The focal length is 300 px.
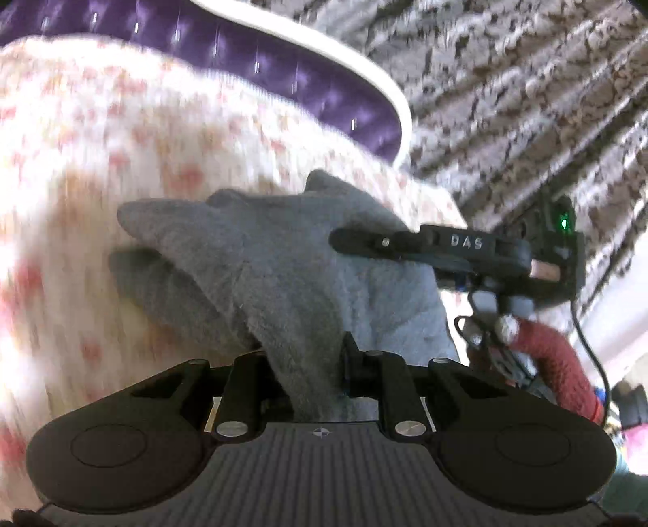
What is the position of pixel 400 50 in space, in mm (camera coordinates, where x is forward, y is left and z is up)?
(596, -204, 562)

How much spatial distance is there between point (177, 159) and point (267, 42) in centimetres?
41.6

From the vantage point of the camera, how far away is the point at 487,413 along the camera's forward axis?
0.198 ft

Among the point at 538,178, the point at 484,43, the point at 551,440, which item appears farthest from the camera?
the point at 538,178

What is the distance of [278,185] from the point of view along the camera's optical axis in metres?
0.387

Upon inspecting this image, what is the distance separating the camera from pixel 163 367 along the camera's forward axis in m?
0.168

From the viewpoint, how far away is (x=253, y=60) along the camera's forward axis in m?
0.514

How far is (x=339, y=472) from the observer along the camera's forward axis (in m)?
0.049

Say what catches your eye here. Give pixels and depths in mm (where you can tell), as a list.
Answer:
- small grey fleecy garment (263,264)
- grey patterned wall (527,81): 601 mm
- floral bedspread (81,162): 207 mm

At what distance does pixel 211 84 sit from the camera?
447 mm

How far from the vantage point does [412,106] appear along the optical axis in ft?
2.454

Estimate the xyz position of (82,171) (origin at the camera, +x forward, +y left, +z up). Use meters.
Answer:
(0.203, 0.222, 0.093)

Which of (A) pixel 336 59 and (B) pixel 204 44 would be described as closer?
(B) pixel 204 44

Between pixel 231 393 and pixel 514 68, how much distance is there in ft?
3.132

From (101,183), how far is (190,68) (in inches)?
14.52

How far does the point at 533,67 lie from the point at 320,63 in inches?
24.57

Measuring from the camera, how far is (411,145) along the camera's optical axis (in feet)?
2.763

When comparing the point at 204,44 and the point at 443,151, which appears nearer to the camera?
the point at 204,44
